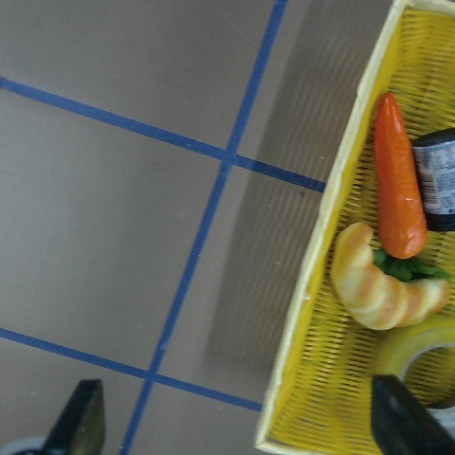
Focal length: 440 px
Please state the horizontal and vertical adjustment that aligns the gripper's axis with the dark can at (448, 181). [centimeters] 19 to the right / 7 up
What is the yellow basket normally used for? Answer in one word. Storage
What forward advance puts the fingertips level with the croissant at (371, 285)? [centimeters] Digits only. 23
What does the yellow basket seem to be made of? It seems to be made of plastic.
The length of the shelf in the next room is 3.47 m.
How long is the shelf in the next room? 3.47 m
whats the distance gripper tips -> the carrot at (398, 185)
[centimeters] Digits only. 28
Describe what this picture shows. A yellow basket holding a toy carrot, a croissant, a dark cylindrical container and a yellow ring-shaped item sits on a gray surface marked with blue lines.
